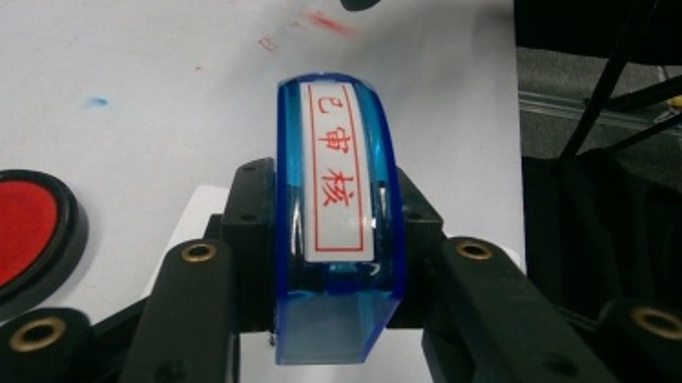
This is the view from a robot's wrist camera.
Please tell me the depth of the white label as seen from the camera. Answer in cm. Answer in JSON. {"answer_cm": 7.6}
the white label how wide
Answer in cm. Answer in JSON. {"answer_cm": 1.2}
